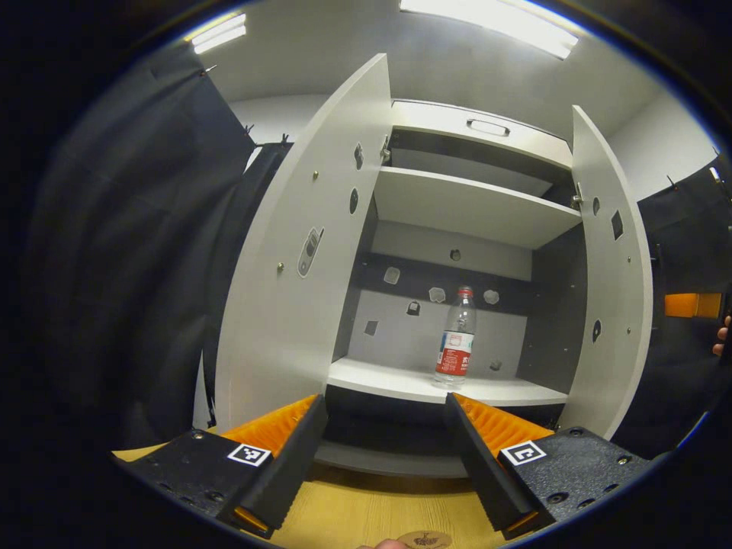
**The white two-door cabinet at (x=478, y=137) — depth? (in mm) Answer in JSON.**
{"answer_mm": 417}

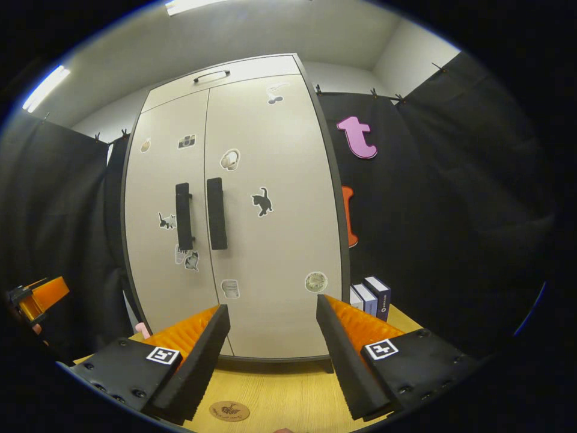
**The spot at pixel (x=407, y=297) — depth? (in mm) Answer in JSON.**
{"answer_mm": 768}

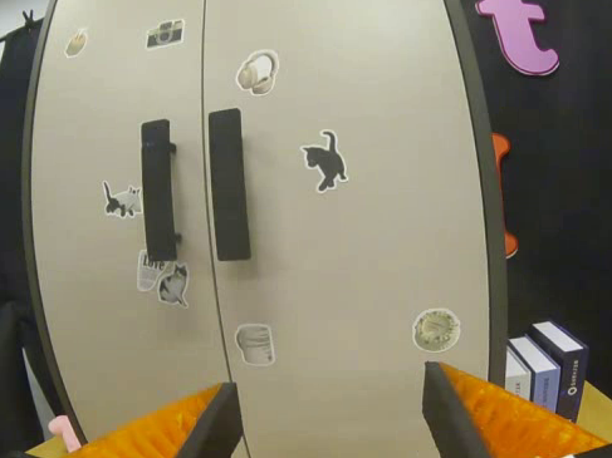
**The spot at pixel (x=464, y=34) — depth? (in mm) Answer in JSON.**
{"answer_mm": 309}

